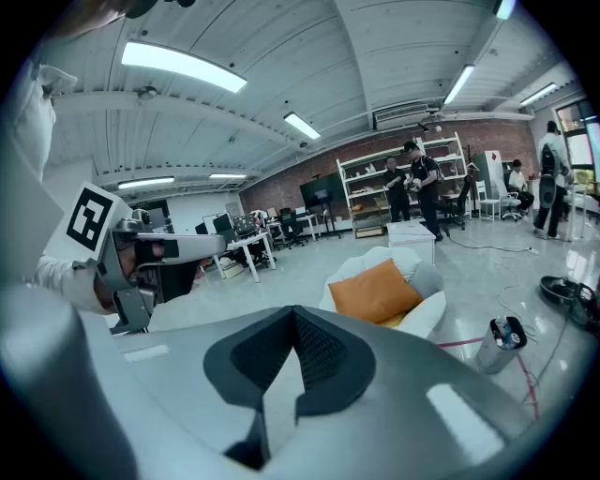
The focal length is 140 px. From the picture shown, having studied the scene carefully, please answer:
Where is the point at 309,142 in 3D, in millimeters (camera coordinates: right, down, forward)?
(370, -2860, 3776)

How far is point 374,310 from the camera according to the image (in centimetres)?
73.8

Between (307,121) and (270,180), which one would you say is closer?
(307,121)

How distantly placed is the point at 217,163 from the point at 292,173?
2412mm

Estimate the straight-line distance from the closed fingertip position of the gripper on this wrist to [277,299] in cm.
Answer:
182.8

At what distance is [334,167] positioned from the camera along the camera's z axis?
12.989 feet

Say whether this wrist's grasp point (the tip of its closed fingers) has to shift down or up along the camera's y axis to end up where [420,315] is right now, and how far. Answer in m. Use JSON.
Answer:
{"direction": "down", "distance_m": 0.381}

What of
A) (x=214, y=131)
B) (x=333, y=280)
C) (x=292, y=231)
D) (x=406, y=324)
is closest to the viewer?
(x=406, y=324)

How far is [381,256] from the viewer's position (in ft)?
3.362

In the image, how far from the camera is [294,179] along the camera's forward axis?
4.679 m

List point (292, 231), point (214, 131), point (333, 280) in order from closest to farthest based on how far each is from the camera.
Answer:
point (333, 280), point (214, 131), point (292, 231)

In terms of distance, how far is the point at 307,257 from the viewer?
300.9cm

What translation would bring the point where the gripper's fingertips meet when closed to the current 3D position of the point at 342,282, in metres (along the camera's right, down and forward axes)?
(0.343, 0.290, 0.888)

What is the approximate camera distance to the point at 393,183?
7.696 ft

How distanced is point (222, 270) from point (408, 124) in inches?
231.66

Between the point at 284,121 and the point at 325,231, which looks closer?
the point at 284,121

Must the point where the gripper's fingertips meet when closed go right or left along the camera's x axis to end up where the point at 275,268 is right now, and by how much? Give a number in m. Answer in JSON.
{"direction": "left", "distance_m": 0.444}

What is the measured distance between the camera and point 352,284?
0.929 meters

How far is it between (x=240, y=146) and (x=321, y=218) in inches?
121.00

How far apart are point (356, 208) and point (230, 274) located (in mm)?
3216

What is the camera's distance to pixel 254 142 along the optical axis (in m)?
2.970

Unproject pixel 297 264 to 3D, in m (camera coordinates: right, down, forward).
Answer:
(0.001, 0.556, 2.739)

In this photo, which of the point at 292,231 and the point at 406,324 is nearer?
the point at 406,324

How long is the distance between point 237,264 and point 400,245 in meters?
3.052

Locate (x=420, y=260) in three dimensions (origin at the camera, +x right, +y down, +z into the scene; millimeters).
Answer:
(867, 166, 802)

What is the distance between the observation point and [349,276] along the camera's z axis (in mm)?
1106

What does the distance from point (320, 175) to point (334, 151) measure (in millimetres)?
951
